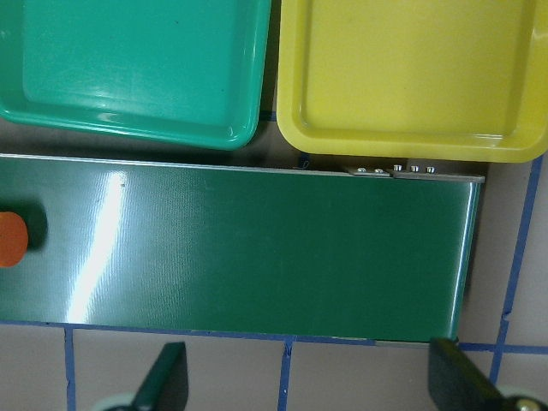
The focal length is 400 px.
Input: The green tray seen at <163, 70>: lateral and vertical shift needed to align the TCP in cm?
Output: 12.2 to the left, 16.7 up
Input: What's the forward offset of the green tray seen at <163, 70> from the fingertips along the tool axis in cm?
Output: 23.9
